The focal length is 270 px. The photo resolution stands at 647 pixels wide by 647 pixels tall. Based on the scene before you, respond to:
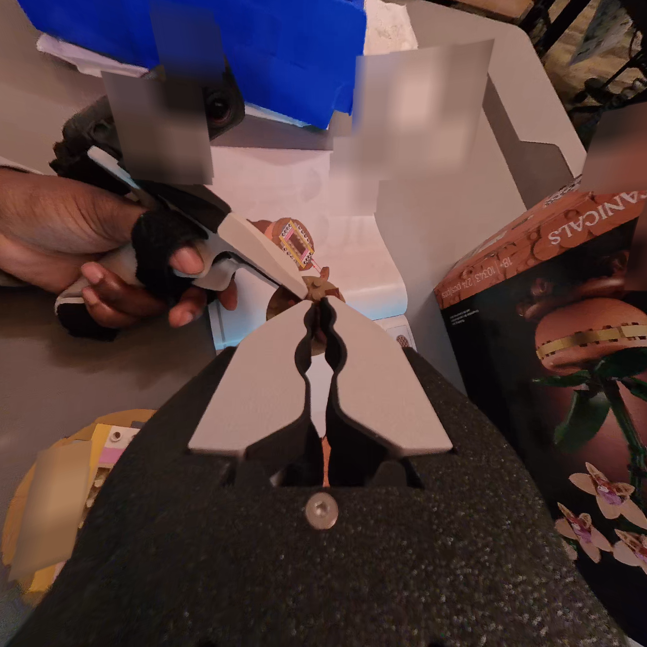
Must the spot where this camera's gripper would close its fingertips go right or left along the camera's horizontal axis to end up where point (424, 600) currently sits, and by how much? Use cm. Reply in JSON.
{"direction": "right", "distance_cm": 1.6}

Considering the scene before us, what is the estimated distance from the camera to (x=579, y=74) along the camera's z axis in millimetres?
2075

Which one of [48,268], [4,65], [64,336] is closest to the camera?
[48,268]

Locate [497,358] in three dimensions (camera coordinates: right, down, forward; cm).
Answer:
(14.6, 2.9, 22.7)

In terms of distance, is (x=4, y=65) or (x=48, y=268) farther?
(x=4, y=65)

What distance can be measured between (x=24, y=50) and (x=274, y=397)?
38.6 centimetres

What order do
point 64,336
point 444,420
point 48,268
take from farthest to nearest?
point 64,336 → point 48,268 → point 444,420

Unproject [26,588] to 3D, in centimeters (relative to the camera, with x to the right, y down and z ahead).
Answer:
(-12.0, 10.7, 10.9)

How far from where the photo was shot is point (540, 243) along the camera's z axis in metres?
0.19

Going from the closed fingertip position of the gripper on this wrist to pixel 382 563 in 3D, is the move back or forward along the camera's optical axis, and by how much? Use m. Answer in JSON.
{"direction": "back", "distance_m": 0.100}

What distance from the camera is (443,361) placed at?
267mm

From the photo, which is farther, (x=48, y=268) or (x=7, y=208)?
(x=48, y=268)

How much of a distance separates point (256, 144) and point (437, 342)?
0.888 ft

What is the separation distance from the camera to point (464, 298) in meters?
0.25

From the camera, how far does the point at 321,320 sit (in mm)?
124

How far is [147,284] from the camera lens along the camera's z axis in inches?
6.37

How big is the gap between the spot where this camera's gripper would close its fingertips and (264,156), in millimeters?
213

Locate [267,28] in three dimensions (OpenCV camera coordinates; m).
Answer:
(-0.044, -0.233, 0.215)

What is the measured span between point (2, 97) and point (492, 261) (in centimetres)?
41.6

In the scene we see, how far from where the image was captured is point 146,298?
16.7cm

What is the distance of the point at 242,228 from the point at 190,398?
0.306 feet

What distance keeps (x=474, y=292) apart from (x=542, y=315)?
0.06m

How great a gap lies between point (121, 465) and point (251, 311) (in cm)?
17.0

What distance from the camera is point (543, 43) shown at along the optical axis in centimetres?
162.5

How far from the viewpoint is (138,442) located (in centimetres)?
6.4

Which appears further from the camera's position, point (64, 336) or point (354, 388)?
point (64, 336)

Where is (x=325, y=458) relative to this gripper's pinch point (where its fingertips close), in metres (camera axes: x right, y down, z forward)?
(0.003, 0.115, 0.066)
